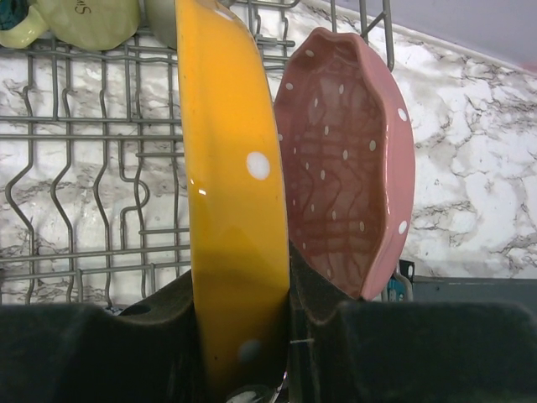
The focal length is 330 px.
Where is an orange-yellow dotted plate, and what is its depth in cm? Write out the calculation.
Position in the image: (239, 253)
Opposite edges: (189, 201), (283, 194)
Size in the image = √((283 − 189)² + (201 − 194)²) = 94 px
True size ≈ 2.2 cm
Distance = focal length × true size / size in the image = 330 × 2.2 / 94 = 7.7 cm
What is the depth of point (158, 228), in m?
0.301
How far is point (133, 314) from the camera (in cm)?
7.0
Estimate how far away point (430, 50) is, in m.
0.395
